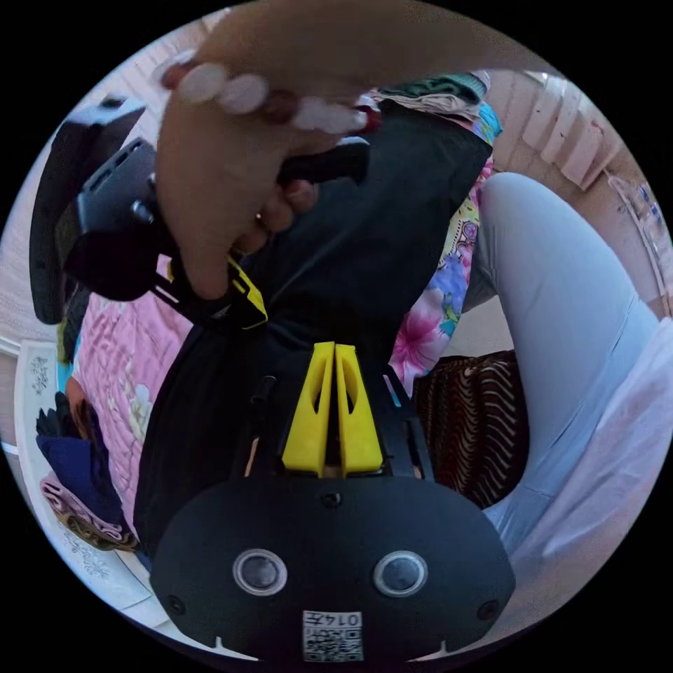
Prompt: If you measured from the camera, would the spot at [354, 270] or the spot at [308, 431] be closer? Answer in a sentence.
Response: Of the spot at [354, 270] and the spot at [308, 431], the camera is closer to the spot at [308, 431].

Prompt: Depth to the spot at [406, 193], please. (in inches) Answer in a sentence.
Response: From the viewpoint of this photo, the spot at [406, 193] is 7.6 inches away.

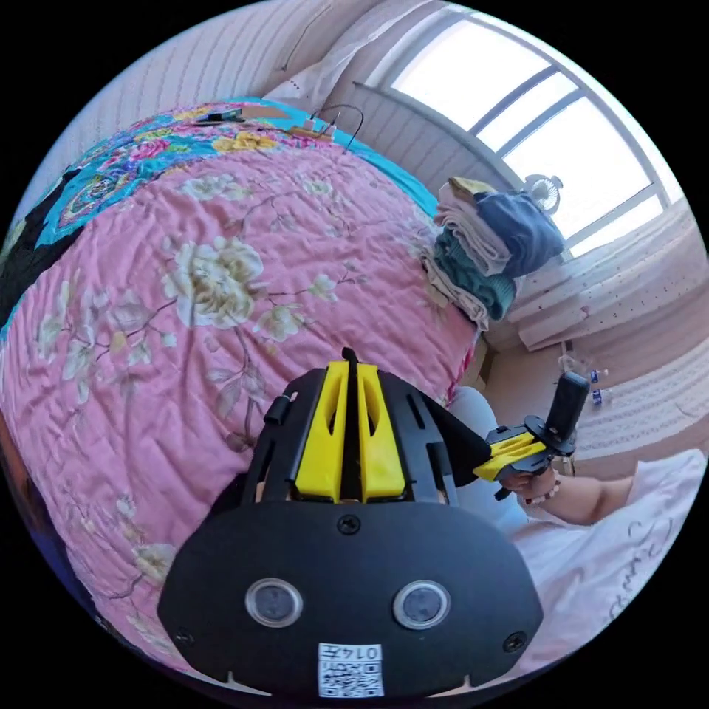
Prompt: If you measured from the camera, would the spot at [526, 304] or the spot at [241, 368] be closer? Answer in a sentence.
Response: Of the spot at [526, 304] and the spot at [241, 368], the camera is closer to the spot at [241, 368].

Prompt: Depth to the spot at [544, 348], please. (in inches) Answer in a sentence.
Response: From the viewpoint of this photo, the spot at [544, 348] is 49.0 inches away.

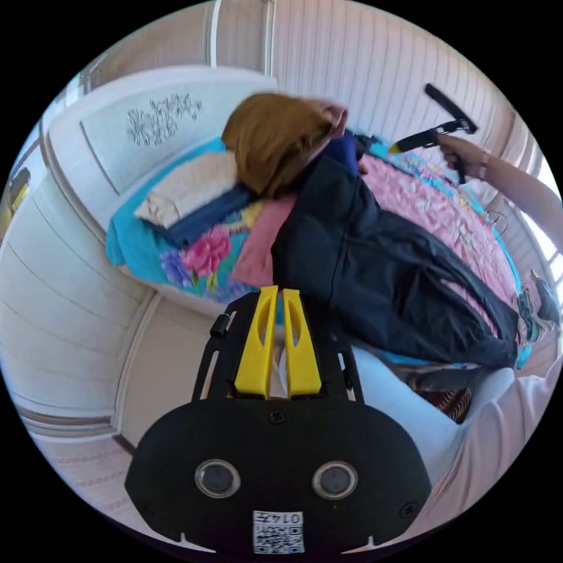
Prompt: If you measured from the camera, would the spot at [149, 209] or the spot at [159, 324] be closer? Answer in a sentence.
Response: Of the spot at [149, 209] and the spot at [159, 324], the camera is closer to the spot at [149, 209].

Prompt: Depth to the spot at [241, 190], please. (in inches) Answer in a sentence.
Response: From the viewpoint of this photo, the spot at [241, 190] is 14.8 inches away.

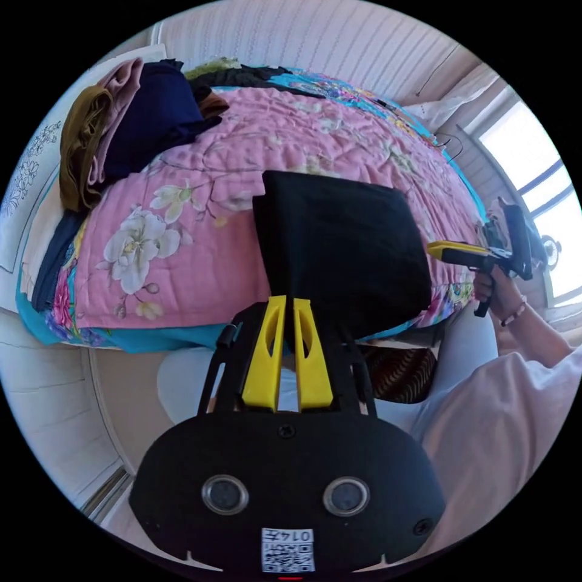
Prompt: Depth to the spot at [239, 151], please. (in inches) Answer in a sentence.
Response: From the viewpoint of this photo, the spot at [239, 151] is 9.9 inches away.

